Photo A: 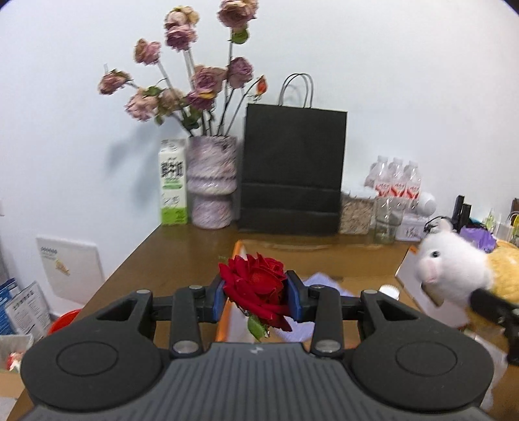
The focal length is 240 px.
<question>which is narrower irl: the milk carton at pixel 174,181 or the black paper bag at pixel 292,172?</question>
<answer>The milk carton</answer>
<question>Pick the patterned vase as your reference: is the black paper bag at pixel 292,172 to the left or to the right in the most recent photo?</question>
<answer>Right</answer>
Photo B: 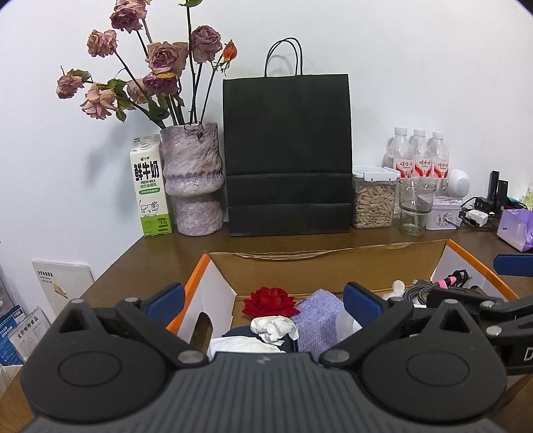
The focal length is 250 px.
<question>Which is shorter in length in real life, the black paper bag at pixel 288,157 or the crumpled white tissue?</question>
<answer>The crumpled white tissue</answer>
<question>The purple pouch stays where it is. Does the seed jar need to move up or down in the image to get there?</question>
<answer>Down</answer>
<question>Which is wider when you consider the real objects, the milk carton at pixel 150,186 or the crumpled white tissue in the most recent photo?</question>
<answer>The milk carton</answer>
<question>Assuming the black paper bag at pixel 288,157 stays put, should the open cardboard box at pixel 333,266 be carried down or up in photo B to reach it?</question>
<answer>Up</answer>
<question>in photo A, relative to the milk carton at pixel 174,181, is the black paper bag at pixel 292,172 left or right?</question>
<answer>Right</answer>
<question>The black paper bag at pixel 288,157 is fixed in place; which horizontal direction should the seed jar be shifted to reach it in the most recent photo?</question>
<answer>Left</answer>
